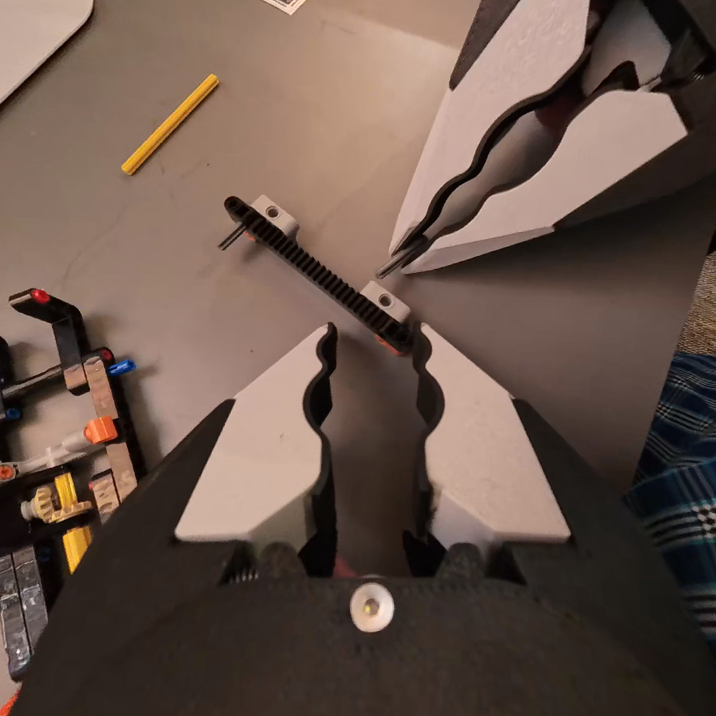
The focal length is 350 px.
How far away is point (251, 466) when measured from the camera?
0.075 metres

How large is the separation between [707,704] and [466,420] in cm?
5.4

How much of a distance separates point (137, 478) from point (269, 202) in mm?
125

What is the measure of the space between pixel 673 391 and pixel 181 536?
0.242 meters

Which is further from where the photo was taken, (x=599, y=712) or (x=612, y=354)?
(x=612, y=354)

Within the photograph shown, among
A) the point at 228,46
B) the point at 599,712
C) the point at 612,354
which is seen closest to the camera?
the point at 599,712

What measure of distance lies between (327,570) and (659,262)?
0.209m

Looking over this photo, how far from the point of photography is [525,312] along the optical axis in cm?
16.2

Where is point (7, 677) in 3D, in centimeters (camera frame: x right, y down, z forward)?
(-12.2, 11.2, 12.8)

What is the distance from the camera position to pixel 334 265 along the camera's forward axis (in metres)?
0.169

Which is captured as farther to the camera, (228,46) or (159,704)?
(228,46)

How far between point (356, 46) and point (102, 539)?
0.843ft

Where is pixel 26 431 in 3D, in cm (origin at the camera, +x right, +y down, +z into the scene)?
(-13.5, 3.0, 15.0)

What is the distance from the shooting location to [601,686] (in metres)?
0.040

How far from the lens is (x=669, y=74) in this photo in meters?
0.098

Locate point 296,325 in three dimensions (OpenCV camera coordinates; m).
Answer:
(-0.028, -0.015, 0.162)

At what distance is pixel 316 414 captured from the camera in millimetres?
103

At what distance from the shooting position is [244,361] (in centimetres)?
15.7

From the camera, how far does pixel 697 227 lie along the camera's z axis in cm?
17.2

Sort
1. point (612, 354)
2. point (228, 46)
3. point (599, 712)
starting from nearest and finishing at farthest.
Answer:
point (599, 712) → point (612, 354) → point (228, 46)

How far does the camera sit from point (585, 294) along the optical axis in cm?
16.4

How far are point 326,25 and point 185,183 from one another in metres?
0.128
